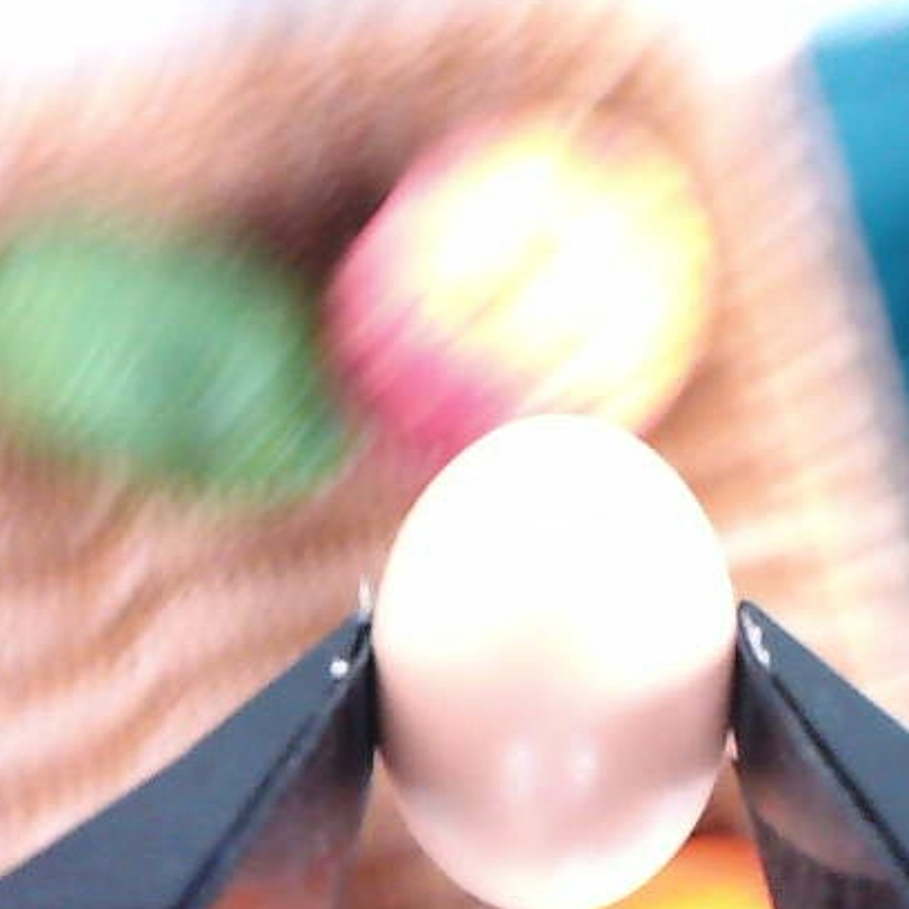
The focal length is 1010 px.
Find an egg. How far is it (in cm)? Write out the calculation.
Location: (552, 616)
Edges: (376, 666), (730, 666)
Size in pixels = 730 - 376 = 354 px
Actual size ≈ 3.9 cm
Depth = focal length × actual size / size in pixels = 1010 × 3.9 / 354 = 11.1 cm
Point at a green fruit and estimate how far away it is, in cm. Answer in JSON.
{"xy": [158, 361], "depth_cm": 20.5}
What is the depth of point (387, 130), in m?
0.241
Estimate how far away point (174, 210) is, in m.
0.240
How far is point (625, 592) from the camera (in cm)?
10.5
